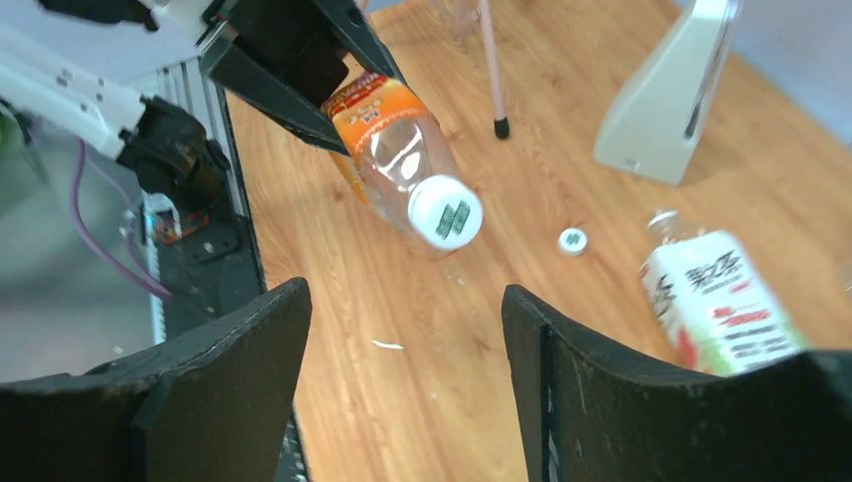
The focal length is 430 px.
Quick sanity check: is the white cap at pixel (445,206) closer than 90mm to the end effector tips? Yep.
Which direction, left or right, aligns the end effector with the label at pixel (722,316)? right
How far must the end effector move forward until its tips are level with the label at pixel (722,316)? Report lengths in millimeters. Just the number. 101
